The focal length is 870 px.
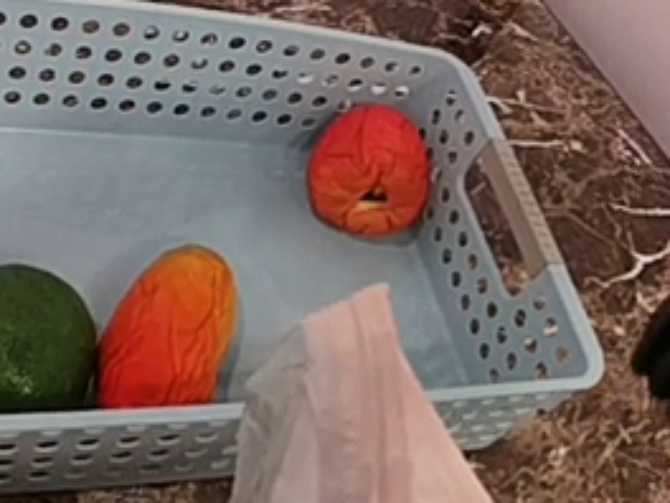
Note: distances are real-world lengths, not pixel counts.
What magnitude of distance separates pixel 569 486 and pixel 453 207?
16.1 cm

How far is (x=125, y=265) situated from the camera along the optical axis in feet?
1.319

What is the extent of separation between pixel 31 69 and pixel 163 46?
0.065 metres

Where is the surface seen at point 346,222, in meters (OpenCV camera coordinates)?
(0.006, -0.015, 0.457)

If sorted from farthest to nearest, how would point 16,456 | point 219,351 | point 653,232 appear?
point 653,232 > point 219,351 > point 16,456

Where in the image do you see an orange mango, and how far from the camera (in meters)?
(168, 328), 0.335 meters

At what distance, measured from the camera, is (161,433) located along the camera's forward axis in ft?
0.962

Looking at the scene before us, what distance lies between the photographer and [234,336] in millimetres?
403

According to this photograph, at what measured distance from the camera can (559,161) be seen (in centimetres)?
61.3

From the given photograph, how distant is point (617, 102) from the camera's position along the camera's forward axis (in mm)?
710

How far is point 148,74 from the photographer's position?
1.379 ft

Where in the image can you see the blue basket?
(222, 443)

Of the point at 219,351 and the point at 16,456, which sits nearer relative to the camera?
the point at 16,456

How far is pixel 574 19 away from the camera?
2.732 feet

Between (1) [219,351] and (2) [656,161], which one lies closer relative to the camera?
(1) [219,351]

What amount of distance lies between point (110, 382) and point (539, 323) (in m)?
0.201

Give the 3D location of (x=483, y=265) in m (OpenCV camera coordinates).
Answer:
(0.075, 0.007, 0.436)

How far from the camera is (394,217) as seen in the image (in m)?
0.459

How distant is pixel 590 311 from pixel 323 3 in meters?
0.282
